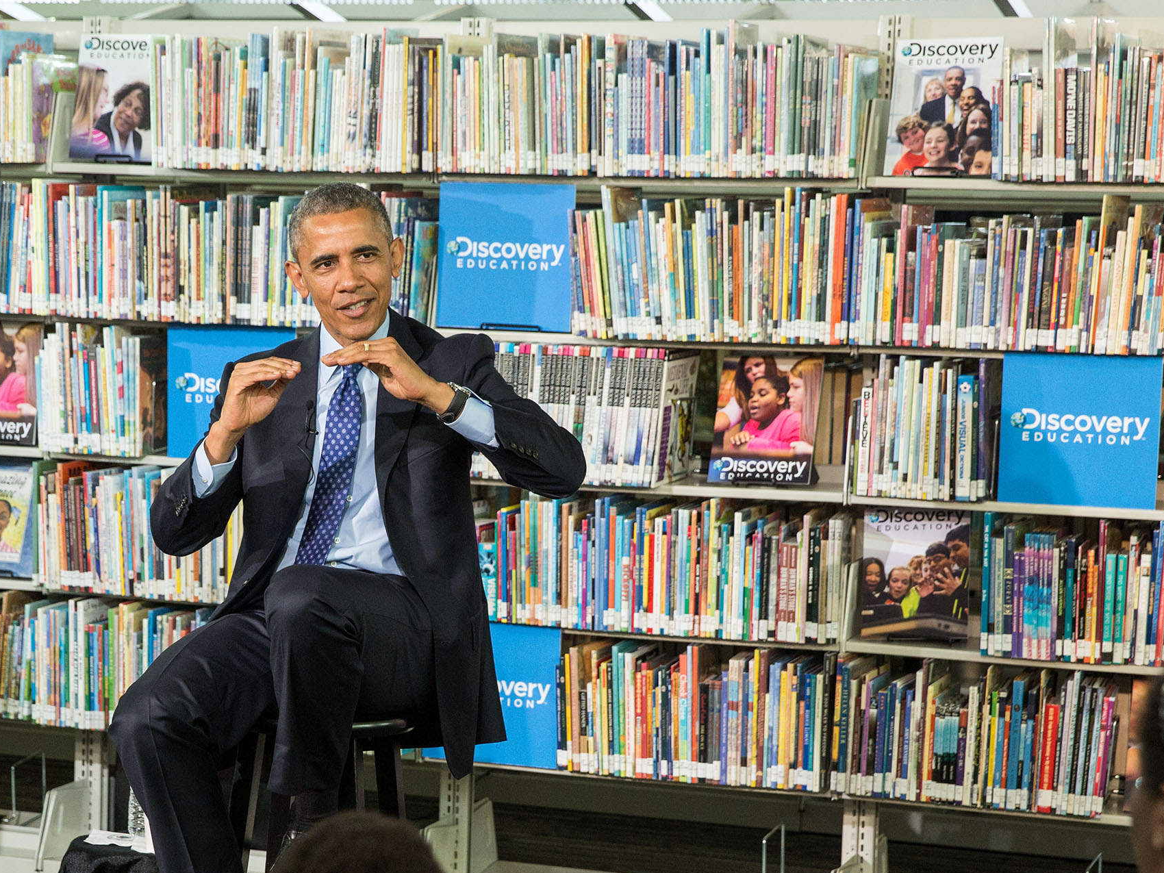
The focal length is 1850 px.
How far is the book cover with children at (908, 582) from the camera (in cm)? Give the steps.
Opposite edges: (914, 509), (914, 638)
True size ≈ 28.8 cm
Size in the image = 638 - 509 = 129 px
Distance from the camera = focal length * true size / size in the image = 1850 * 28.8 / 129 = 413.0 cm
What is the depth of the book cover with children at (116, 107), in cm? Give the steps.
Opposite edges: (112, 33), (108, 161)
True size ≈ 31.2 cm
Size in the image = sqrt((112 - 108)^2 + (161 - 33)^2) = 128 px
Distance from the camera = focal length * true size / size in the image = 1850 * 31.2 / 128 = 450.9 cm
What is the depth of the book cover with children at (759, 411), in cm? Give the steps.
Opposite edges: (766, 356), (766, 483)
True size ≈ 28.8 cm
Size in the image = 483 - 356 = 127 px
Distance from the camera = focal length * true size / size in the image = 1850 * 28.8 / 127 = 419.5 cm
